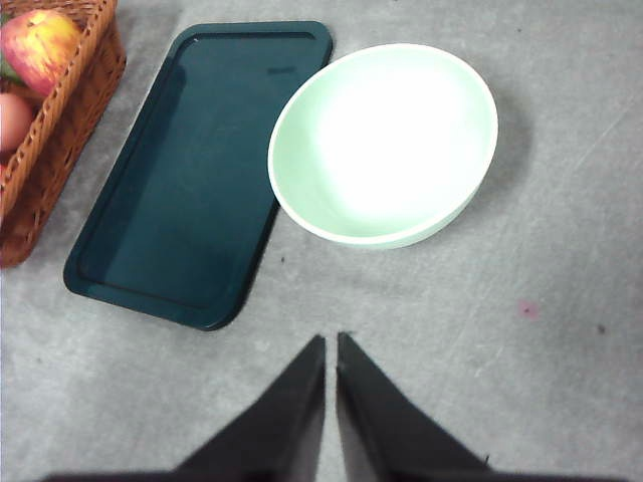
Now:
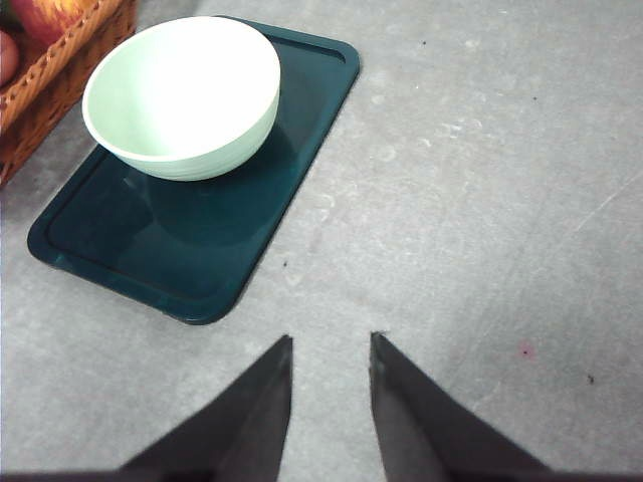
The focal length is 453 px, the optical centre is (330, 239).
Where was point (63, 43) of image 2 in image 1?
[55, 94]
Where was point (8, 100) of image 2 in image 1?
[19, 159]
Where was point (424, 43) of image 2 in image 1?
[396, 1]
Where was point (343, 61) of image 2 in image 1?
[314, 41]
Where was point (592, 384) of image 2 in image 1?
[602, 333]
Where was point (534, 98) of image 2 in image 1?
[519, 30]
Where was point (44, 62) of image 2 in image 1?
[42, 116]
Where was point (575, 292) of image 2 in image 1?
[578, 238]
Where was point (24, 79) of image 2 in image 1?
[29, 136]
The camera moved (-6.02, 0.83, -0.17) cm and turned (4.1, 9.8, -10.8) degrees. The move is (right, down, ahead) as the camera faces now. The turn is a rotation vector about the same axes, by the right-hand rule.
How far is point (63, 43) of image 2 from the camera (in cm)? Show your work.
Same point in image 1: (55, 94)
Lens distortion: small
Without the rotation = (55, 94) rotated by (-4.1, -9.8, 10.8) degrees = (-20, 52)
Shift in x = -20 - 63 = -83 px
Pixels from centre = -20 - 330 = -350 px
Depth = (focal length * move right - pixels from centre * move ahead) / shift = (453 * (-6.02) - (-350) * (-0.17)) / (-83) = (-2727.06 - 59.5) / (-83) = -2786.56 / (-83) = 33.6 cm
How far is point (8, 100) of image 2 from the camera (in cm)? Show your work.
Same point in image 1: (19, 159)
Lens distortion: small
Without the rotation = (19, 159) rotated by (-4.1, -9.8, 10.8) degrees = (-83, 111)
Shift in x = -83 - 8 = -91 px
Pixels from centre = -83 - 330 = -413 px
Depth = (focal length * move right - pixels from centre * move ahead) / shift = (453 * (-6.02) - (-413) * (-0.17)) / (-91) = (-2727.06 - 70.21) / (-91) = -2797.27 / (-91) = 30.7 cm
